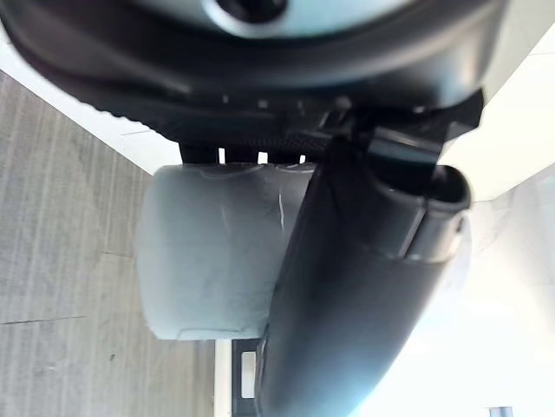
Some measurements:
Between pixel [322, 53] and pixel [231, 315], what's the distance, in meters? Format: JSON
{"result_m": 0.082}
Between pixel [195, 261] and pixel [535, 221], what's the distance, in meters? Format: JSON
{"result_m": 1.166}
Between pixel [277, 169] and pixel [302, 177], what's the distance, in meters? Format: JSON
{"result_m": 0.010}
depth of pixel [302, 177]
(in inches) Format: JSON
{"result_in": 3.8}
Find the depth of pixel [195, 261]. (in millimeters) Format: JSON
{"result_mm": 93}
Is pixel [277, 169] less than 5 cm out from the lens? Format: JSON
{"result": false}
